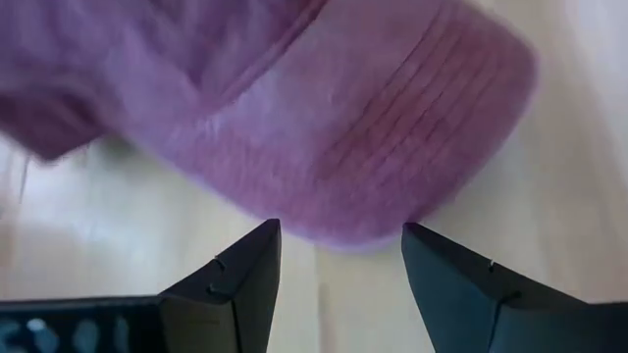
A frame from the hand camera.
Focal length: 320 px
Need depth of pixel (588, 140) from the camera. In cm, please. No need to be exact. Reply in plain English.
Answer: The depth is 13 cm.
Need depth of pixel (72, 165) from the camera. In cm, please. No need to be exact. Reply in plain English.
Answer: The depth is 18 cm.
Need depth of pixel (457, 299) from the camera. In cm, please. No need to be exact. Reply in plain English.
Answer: The depth is 7 cm.
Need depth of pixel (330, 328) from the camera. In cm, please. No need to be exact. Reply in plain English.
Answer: The depth is 13 cm.
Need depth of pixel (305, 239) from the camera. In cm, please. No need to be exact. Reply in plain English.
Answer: The depth is 14 cm.
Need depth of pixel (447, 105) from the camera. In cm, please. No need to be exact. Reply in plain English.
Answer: The depth is 13 cm.
